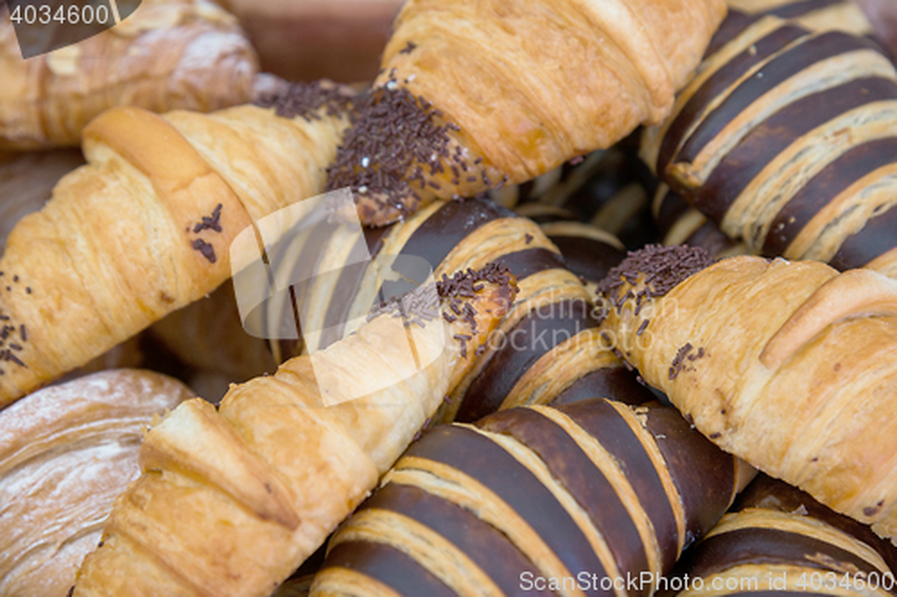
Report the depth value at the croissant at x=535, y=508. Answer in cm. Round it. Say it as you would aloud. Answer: Twenty-four centimetres
